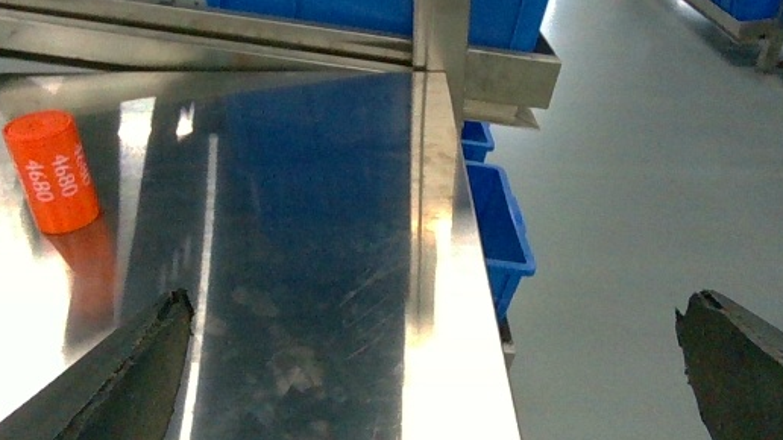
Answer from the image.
how far do the fingers have to go forward to get to the capacitor Answer: 30 centimeters.
Say whether the arm needs to shift left or right to align with the capacitor. Answer: Left.
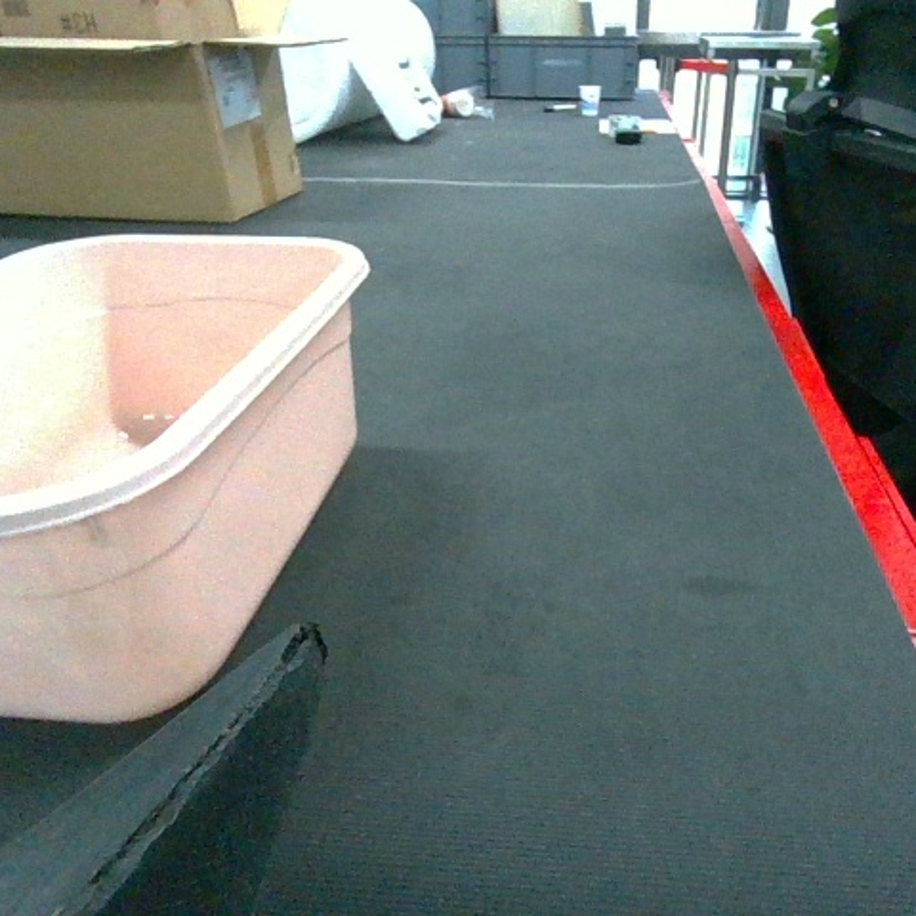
how far do the fingers have to go forward to get to the box seen at [144, 516] Answer: 16 centimeters.
Say whether the arm needs to shift left or right to align with the box seen at [144, 516]. Answer: Left.
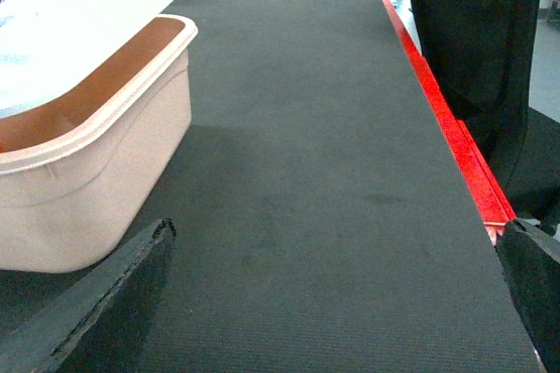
how far do the fingers have to go forward to get to the box seen at [79, 181] Answer: 16 centimeters.
Say whether the arm needs to shift left or right to align with the box seen at [79, 181]. Answer: Left.
